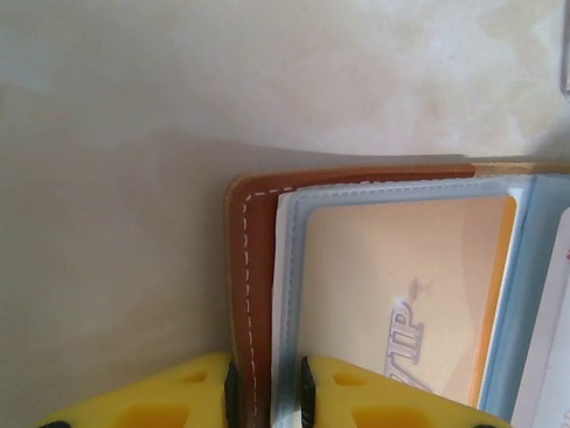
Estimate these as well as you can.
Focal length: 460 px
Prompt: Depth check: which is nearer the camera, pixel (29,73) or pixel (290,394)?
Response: pixel (29,73)

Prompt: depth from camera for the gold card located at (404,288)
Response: about 103 millimeters

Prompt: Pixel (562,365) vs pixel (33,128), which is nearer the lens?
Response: pixel (33,128)

